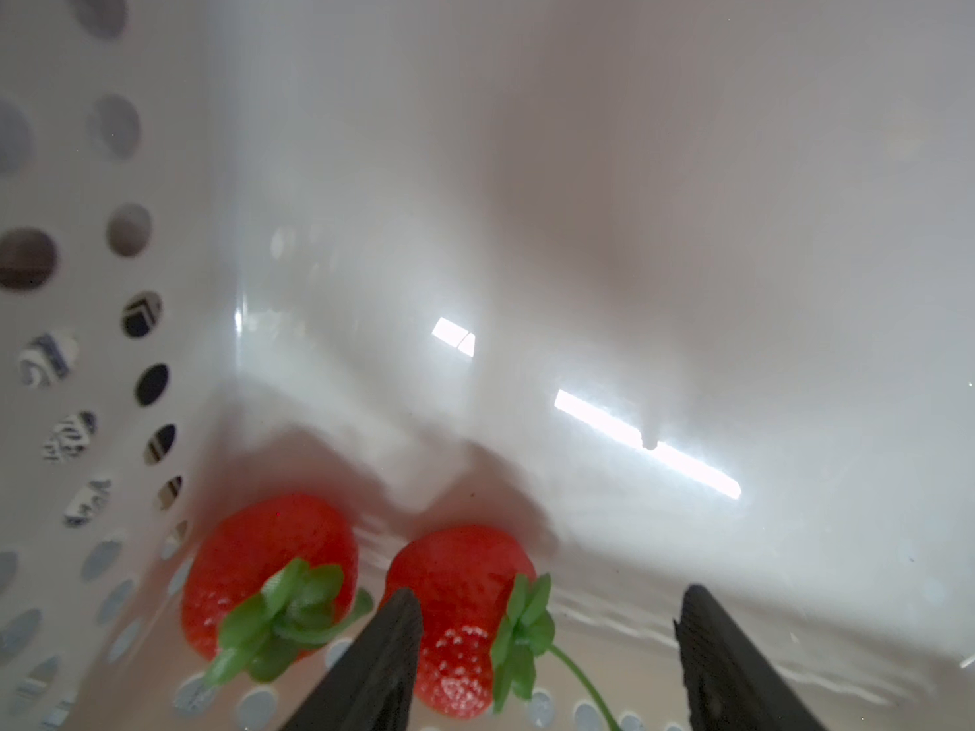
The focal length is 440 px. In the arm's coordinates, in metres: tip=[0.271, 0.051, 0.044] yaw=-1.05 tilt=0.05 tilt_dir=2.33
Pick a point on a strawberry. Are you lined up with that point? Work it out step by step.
Strawberry: pixel (467, 569)
Where the gripper would land: (559, 502)
Error right in the picture ≈ -0.023 m
Error up in the picture ≈ -0.005 m
Picture right, in the arm's axes = (cos(yaw), sin(yaw)) = (cos(-1.05), sin(-1.05)) = (0.498, -0.867)
Picture up, in the arm's axes = (-sin(yaw), cos(yaw)) = (0.867, 0.498)
Move = error right × picture right + error up × picture up = -0.023 × (0.498, -0.867) + (-0.005) × (0.867, 0.498) = (-0.016, 0.017) m
Target = tip + move = (0.271, 0.051) + (-0.016, 0.017) = (0.255, 0.068) m
Distance to move = √((-0.016)² + 0.017²) = 0.023 m
Lined up (within 0.02 m)? 0.023 ≥ 0.02, so no
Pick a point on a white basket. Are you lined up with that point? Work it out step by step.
White basket: pixel (810, 214)
Where the gripper would land: (559, 502)
Error right in the picture ≈ 0.046 m
Error up in the picture ≈ 0.073 m
Picture right, in the arm's axes = (cos(yaw), sin(yaw)) = (cos(-1.05), sin(-1.05)) = (0.498, -0.867)
Picture up, in the arm's axes = (-sin(yaw), cos(yaw)) = (0.867, 0.498)
Move = error right × picture right + error up × picture up = 0.046 × (0.498, -0.867) + 0.073 × (0.867, 0.498) = (0.086, -0.004) m
Target = tip + move = (0.271, 0.051) + (0.086, -0.004) = (0.357, 0.047) m
Distance to move = √(0.086² + (-0.004)²) = 0.086 m
Lined up (within 0.02 m)? 0.086 ≥ 0.02, so no
